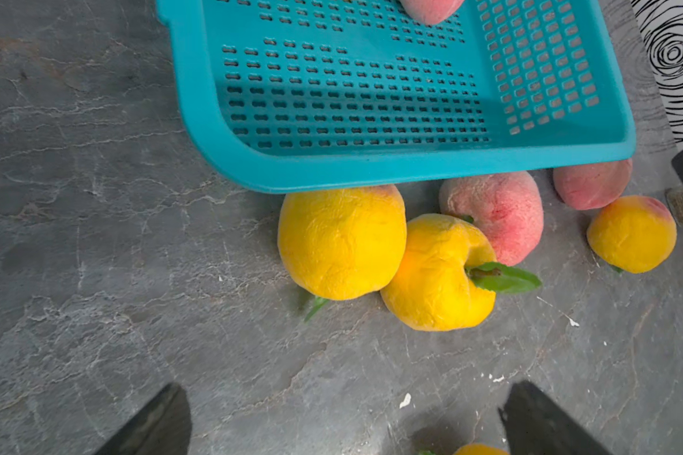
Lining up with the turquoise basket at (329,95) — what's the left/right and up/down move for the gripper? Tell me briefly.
Move the gripper 1.3 cm to the left and 0.8 cm up.
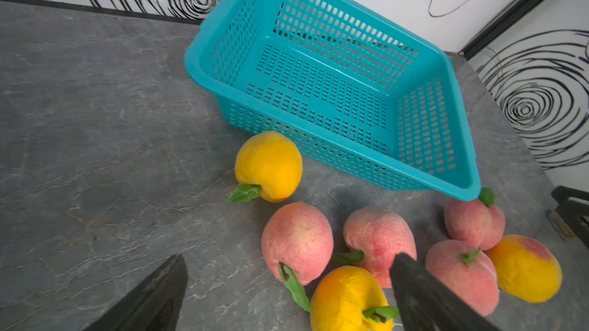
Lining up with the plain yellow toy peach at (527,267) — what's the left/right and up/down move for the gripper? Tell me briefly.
Move the gripper 31.4 cm to the right and 17.8 cm down.
